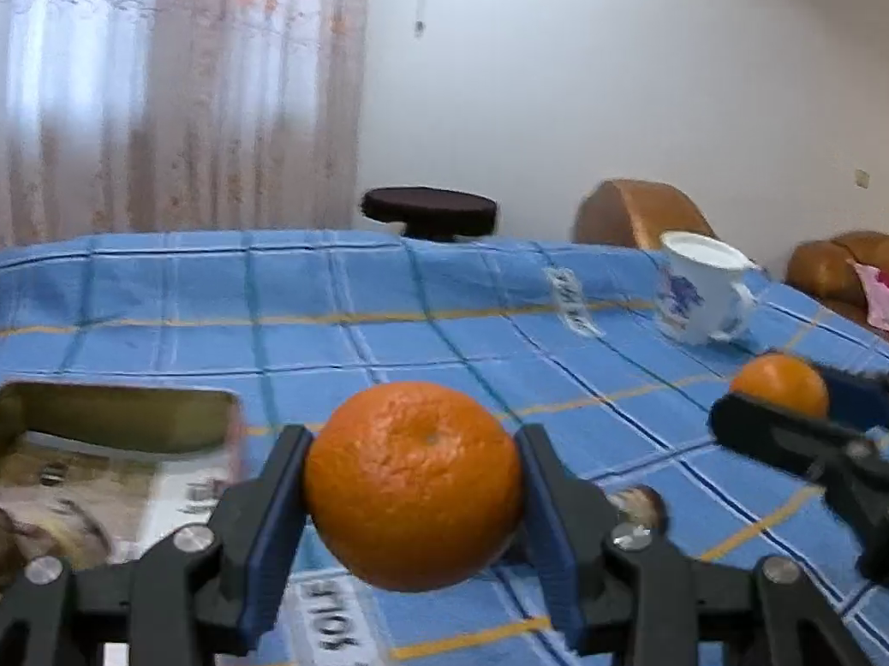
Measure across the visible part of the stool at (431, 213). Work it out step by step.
Actual size ≈ 58.4 cm
Edge pixels: (361, 206), (497, 221)
Size in pixels = sqrt((497 - 361)^2 + (221 - 206)^2) = 137 px
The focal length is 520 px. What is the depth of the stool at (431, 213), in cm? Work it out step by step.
Distance from the camera = focal length * actual size / size in pixels = 520 * 58.4 / 137 = 221.7 cm
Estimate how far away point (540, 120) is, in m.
2.453
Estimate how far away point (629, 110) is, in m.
2.330
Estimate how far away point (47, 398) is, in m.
0.235
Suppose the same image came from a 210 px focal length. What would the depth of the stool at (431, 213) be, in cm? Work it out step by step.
Distance from the camera = focal length * actual size / size in pixels = 210 * 58.4 / 137 = 89.5 cm
